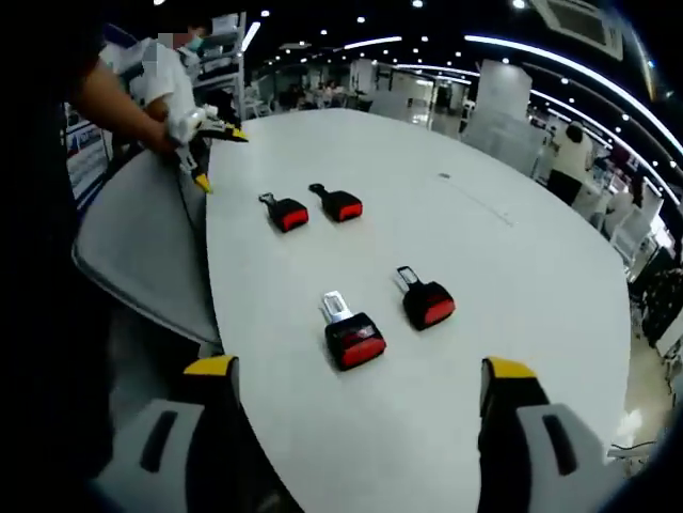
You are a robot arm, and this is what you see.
Find the distance between the surface at (274, 247) and the surface at (376, 366). (in cm) Return JSON.
=> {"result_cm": 21.6}
I want to know how far the surface at (375, 404) is from the surface at (312, 399). (in cm) Return JSON.
=> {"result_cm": 5.9}
I want to know how far the surface at (312, 399) is from the camera. (in cm) Return JSON.
=> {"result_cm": 17.9}
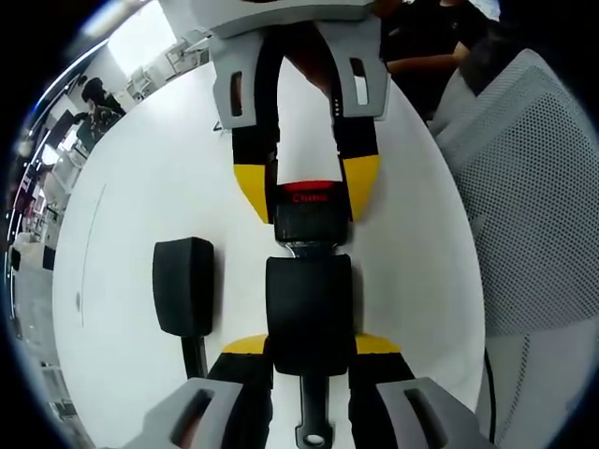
Find the distance between the surface at (285, 387) and the surface at (288, 144). (in cm) Return JSON.
=> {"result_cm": 20.8}
I want to know how far the surface at (212, 109) is from the surface at (273, 265). (in cm) Return JSON.
=> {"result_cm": 26.1}
I want to know how far the surface at (449, 194) is from the camera. (in cm) Return JSON.
=> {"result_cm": 14.4}
